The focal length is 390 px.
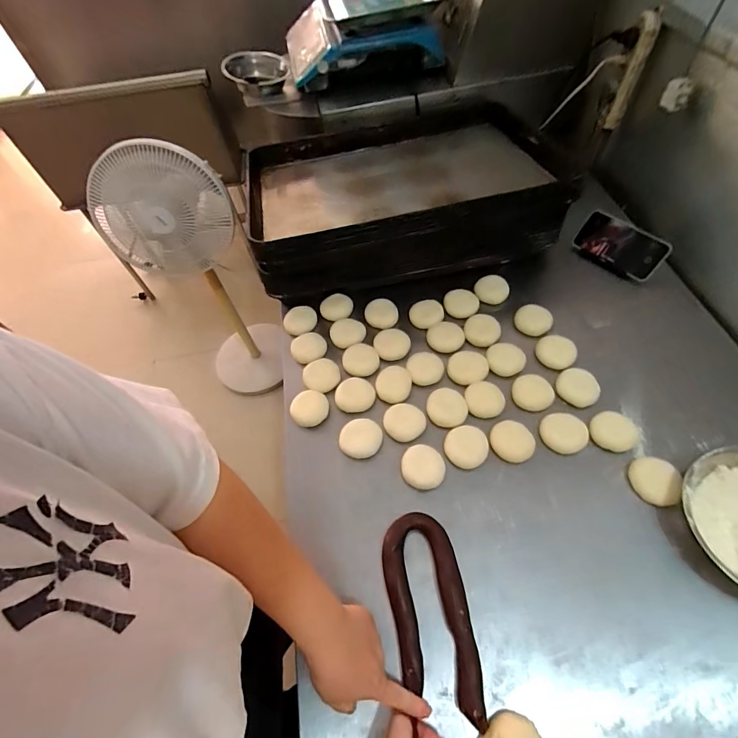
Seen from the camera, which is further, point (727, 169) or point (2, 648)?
point (727, 169)

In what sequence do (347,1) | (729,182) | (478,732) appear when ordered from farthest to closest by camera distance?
(347,1)
(729,182)
(478,732)

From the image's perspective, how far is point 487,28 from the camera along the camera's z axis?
2.769ft

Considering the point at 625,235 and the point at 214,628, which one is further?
the point at 625,235

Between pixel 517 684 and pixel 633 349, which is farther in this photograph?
pixel 633 349

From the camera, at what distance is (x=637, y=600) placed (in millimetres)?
486

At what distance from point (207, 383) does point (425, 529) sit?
149.1cm

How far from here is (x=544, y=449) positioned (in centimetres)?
60.0

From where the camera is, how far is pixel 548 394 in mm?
632

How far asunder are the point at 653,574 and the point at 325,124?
102.9cm

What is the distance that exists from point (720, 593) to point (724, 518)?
0.309ft

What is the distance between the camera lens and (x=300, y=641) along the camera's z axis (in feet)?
1.239

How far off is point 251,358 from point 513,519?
4.510 ft

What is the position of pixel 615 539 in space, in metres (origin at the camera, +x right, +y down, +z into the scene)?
(0.324, 0.225, 0.518)

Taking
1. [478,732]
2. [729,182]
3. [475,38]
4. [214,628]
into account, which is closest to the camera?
[214,628]

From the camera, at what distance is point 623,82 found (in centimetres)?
79.7

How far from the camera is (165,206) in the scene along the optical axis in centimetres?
102.4

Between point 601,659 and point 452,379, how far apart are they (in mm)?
411

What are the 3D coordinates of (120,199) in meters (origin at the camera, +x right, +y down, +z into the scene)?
(-0.672, -0.459, 1.064)

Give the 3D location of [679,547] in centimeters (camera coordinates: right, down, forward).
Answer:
(41.1, 23.6, 52.1)

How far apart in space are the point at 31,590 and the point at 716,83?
107.5cm

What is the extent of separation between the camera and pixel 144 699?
193mm

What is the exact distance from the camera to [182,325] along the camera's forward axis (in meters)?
1.981
